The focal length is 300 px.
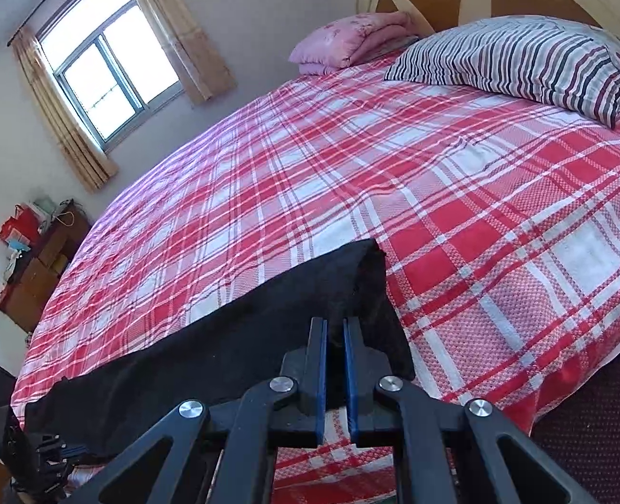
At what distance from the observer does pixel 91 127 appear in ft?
6.203

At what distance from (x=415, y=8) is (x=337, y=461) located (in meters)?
1.272

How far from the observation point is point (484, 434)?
0.175 ft

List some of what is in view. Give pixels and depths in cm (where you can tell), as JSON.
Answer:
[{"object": "folded pink quilt", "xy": [356, 38], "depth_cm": 92.5}, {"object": "wide bed", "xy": [423, 187], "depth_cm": 24.5}, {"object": "cluttered wooden dresser", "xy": [41, 263]}, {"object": "striped pillow", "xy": [528, 58], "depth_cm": 27.2}]

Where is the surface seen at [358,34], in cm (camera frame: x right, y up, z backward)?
(17.4, 85.4, -91.8)

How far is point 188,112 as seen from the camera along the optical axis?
6.716 feet

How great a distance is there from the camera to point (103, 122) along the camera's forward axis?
1945mm

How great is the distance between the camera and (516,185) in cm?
18.0

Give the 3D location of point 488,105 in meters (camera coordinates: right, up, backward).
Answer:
(0.247, 0.206, -0.322)

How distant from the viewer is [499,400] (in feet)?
0.336

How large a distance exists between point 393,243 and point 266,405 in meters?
0.163

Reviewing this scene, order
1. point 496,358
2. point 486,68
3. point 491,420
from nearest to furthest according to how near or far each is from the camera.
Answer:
point 491,420 < point 496,358 < point 486,68

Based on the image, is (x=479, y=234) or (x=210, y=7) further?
(x=210, y=7)

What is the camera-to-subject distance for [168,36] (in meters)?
1.560

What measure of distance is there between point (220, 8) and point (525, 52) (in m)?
2.277

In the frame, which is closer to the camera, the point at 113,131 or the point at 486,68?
the point at 486,68

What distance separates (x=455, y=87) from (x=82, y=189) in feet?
9.706

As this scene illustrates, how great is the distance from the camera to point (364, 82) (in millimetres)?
706
